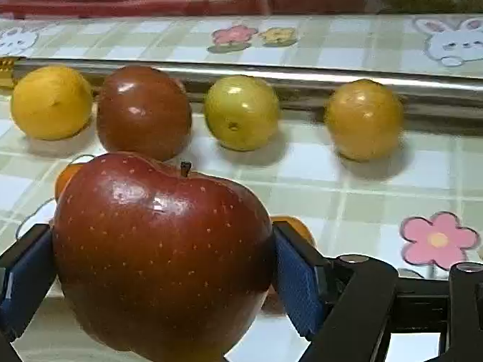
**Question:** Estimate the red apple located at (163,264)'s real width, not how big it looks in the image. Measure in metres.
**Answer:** Around 0.053 m across.

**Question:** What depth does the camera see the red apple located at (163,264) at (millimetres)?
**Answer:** It's 113 mm away.

